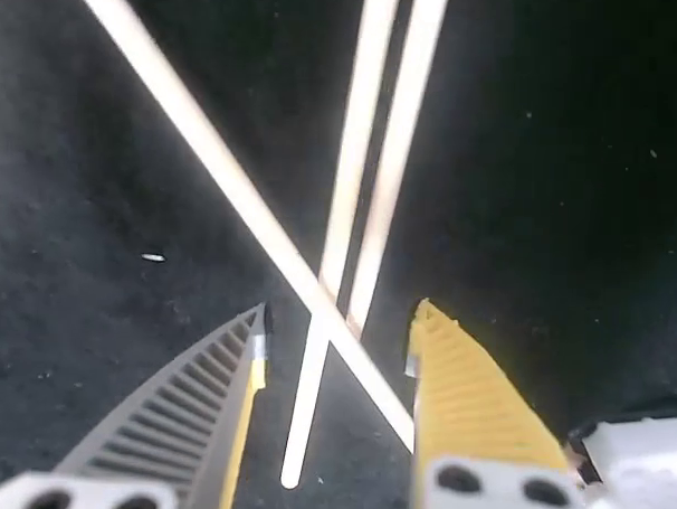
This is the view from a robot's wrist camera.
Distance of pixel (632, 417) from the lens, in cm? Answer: about 17.6 cm
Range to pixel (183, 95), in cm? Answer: about 11.2 cm
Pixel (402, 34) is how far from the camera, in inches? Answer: about 4.3 in
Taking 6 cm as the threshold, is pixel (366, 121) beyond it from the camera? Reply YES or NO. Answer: YES
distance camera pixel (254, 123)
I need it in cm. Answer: about 11.7 cm
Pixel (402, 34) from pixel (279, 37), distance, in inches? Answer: about 1.0 in
